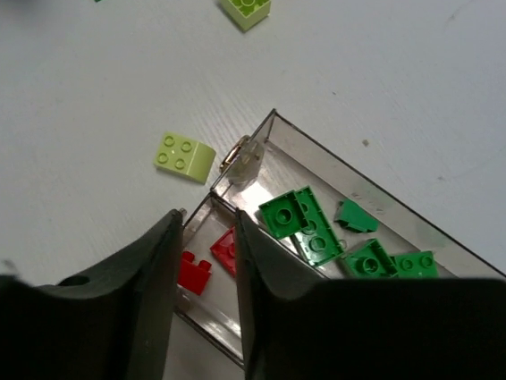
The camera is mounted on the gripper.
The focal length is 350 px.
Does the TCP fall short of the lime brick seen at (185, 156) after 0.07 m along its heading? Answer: Yes.
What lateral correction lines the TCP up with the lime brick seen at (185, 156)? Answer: 27 mm left.
